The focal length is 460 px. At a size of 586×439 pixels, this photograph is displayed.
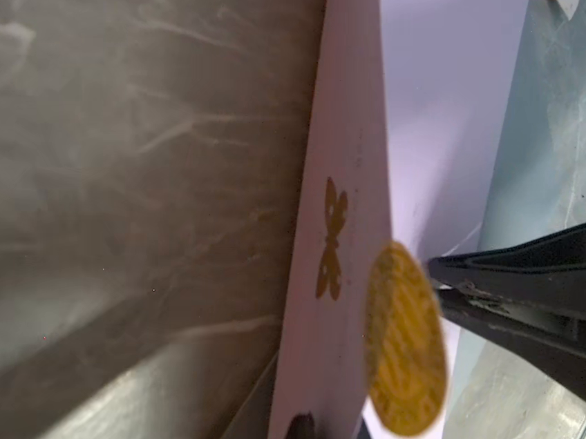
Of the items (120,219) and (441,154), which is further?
(441,154)

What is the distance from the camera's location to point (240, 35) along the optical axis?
0.354 ft

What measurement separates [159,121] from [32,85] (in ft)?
0.078

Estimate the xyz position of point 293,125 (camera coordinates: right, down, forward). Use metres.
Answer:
(0.000, -0.024, 0.122)

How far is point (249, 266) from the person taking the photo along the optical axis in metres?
0.123

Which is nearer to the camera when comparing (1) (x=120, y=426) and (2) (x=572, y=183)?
(1) (x=120, y=426)

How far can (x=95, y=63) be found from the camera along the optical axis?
9.1 centimetres

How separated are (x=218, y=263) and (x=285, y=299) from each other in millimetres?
25

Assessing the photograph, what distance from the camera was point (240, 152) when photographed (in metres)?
0.114

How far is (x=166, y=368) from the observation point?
0.114 m

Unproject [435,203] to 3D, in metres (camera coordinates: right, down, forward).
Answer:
(0.054, -0.006, 0.170)

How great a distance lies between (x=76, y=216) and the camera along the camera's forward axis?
0.312 ft

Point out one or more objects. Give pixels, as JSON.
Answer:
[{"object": "round gold seal", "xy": [405, 336]}]

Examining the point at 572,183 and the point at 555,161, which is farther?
the point at 572,183

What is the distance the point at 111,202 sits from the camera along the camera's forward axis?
0.098 meters

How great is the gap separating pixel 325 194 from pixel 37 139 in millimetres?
57

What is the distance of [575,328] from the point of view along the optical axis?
0.152 m

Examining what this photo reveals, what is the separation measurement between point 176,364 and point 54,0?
0.077 m
